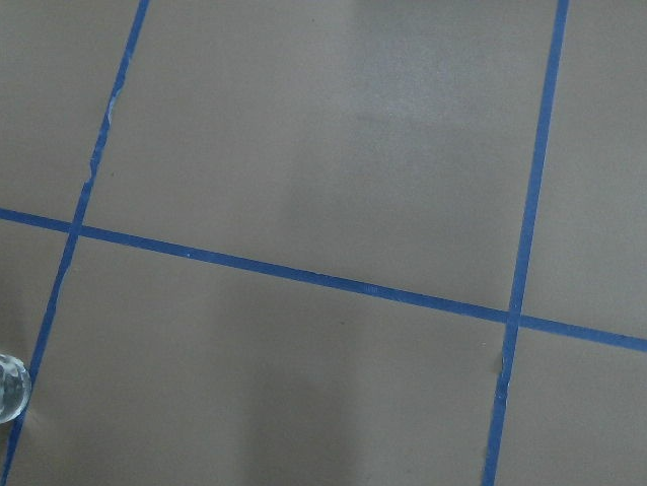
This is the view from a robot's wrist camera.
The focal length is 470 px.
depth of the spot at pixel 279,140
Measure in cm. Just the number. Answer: 43.6
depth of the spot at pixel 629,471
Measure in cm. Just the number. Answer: 37.1
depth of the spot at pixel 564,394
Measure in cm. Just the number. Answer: 38.3
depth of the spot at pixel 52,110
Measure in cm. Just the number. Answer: 46.0
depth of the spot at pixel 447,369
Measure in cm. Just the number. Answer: 39.3
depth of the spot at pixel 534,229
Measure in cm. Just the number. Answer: 40.6
